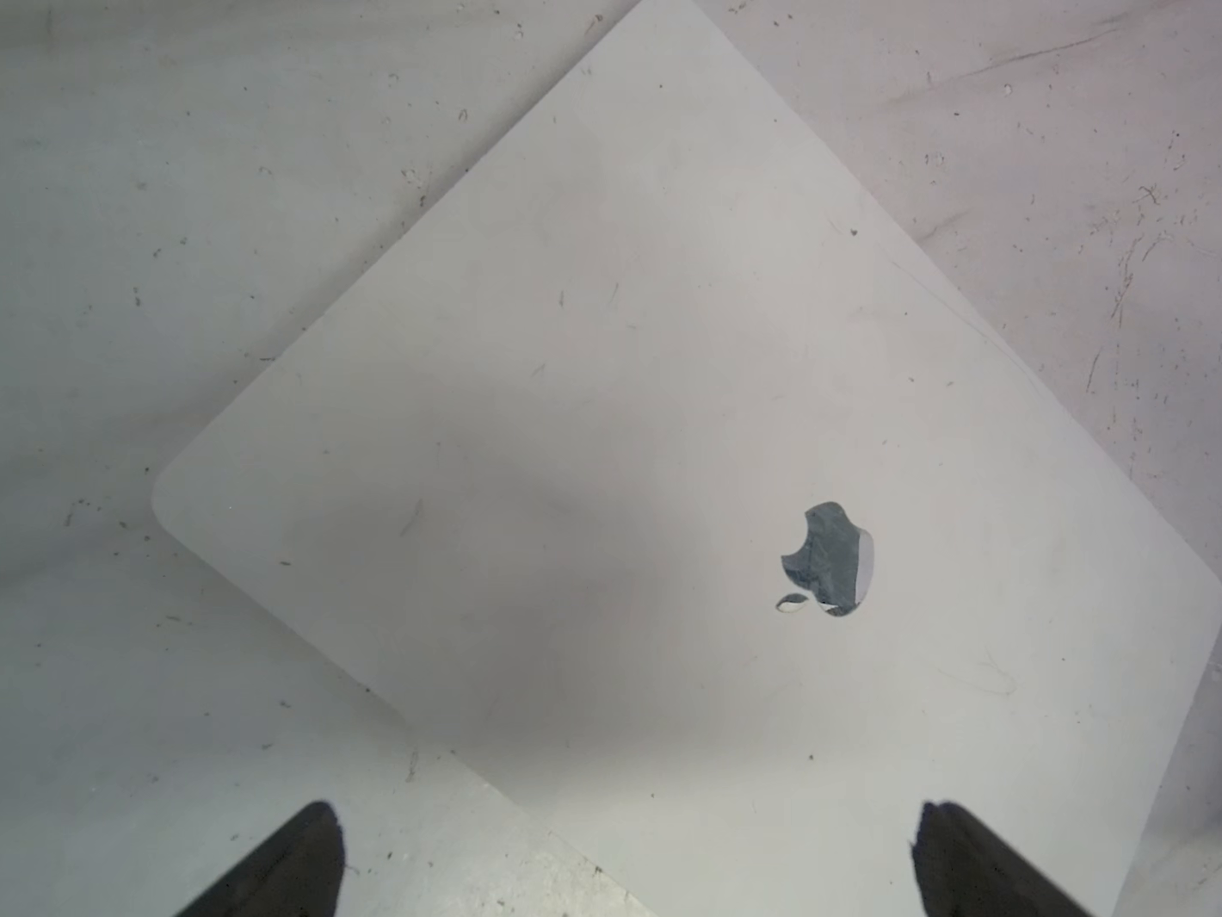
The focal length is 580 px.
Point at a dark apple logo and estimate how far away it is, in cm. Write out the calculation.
Position in the image: (828, 568)
Endpoints: (805, 589), (859, 527)
Apparent size = √((859 − 805)² + (589 − 527)²) = 82 px
Real size ≈ 2.6 cm
Depth = focal length × real size / apparent size = 580 × 2.6 / 82 = 18.4 cm
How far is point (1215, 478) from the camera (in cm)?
25.6
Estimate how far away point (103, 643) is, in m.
0.138
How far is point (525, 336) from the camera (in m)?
0.163
